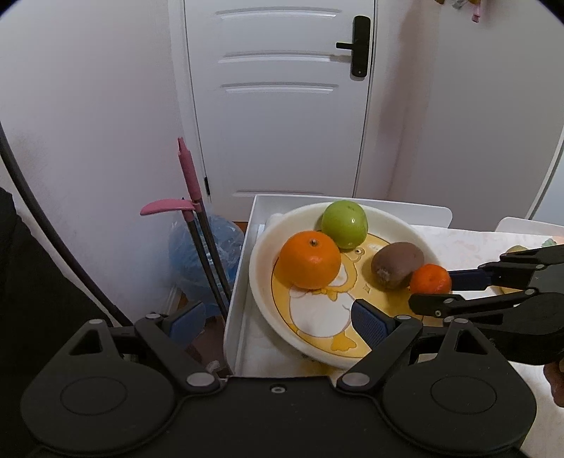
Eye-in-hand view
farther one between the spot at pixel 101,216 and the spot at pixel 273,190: The spot at pixel 273,190
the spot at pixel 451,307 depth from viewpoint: 147 millimetres
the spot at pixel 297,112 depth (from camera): 1025 millimetres
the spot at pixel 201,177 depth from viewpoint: 1259 millimetres
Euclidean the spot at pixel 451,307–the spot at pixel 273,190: 1225 millimetres
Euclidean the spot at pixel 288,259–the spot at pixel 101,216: 619 millimetres
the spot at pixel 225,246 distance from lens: 830 millimetres
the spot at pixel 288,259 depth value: 235 millimetres
